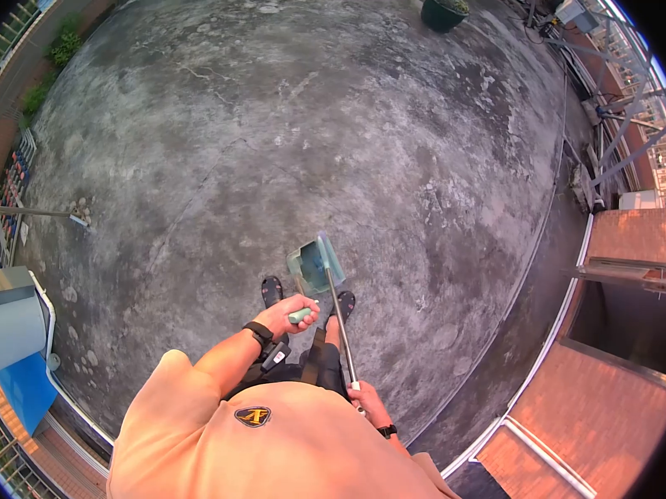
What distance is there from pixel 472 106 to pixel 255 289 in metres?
1.715

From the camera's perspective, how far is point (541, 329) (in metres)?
1.444

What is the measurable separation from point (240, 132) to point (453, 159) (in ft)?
3.862

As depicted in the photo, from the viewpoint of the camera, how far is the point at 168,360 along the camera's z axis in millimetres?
279

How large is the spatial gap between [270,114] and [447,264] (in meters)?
1.243

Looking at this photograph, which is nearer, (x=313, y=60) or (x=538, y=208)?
(x=313, y=60)

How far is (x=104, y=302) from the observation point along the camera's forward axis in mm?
1029

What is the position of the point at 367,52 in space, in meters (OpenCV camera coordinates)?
(0.230, -1.194, 1.202)

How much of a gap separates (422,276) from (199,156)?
132.7cm

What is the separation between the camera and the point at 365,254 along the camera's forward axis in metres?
1.268

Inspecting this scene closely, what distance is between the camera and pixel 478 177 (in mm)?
1318

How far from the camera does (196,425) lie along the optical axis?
0.192m

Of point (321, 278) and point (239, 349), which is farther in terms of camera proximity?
point (321, 278)

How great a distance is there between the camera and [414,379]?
1.321 metres

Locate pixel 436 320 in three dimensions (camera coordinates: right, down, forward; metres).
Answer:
(0.586, 0.396, 1.314)

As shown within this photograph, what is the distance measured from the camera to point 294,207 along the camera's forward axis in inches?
47.55

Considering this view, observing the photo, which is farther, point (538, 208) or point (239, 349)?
point (538, 208)

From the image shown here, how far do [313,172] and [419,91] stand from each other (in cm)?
82.9

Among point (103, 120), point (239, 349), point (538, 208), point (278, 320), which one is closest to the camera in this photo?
point (239, 349)

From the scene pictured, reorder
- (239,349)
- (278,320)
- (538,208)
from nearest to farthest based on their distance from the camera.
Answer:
(239,349)
(278,320)
(538,208)

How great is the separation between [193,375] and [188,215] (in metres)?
1.055

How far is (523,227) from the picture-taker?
1357mm

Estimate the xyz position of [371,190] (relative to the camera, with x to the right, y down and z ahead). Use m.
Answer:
(0.196, -0.300, 1.264)
